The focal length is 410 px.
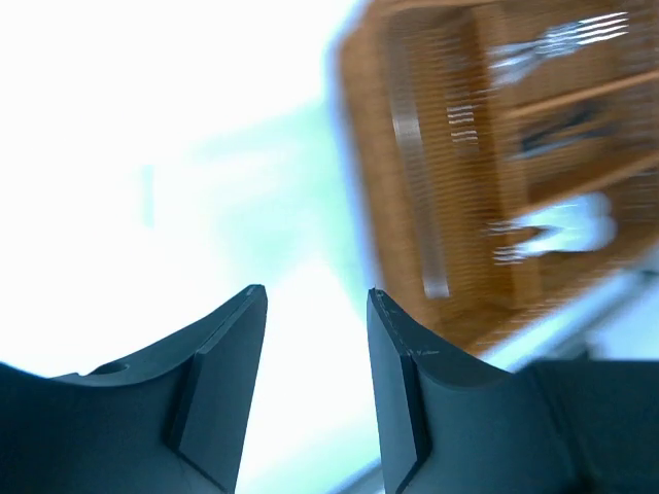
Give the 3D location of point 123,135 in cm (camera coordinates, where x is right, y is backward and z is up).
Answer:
(-13.2, -25.6, 7.4)

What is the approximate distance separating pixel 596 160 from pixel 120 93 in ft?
1.606

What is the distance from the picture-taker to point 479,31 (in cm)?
32.1

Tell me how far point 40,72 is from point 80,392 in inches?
10.44

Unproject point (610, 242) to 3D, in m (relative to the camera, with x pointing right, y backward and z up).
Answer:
(0.328, -0.468, 0.010)

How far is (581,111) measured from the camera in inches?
17.46

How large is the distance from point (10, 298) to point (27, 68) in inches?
5.32

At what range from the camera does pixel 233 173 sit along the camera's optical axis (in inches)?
11.41

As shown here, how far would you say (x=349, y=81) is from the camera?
0.991 ft

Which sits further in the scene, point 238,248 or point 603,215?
point 603,215

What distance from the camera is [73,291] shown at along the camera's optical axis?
9.96 inches

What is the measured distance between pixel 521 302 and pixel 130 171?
0.346 meters

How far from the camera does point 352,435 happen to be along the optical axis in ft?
1.194

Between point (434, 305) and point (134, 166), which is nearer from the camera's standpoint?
point (134, 166)

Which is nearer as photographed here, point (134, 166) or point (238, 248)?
point (134, 166)

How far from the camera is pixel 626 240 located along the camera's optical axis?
464 mm

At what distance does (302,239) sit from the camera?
1.051 ft
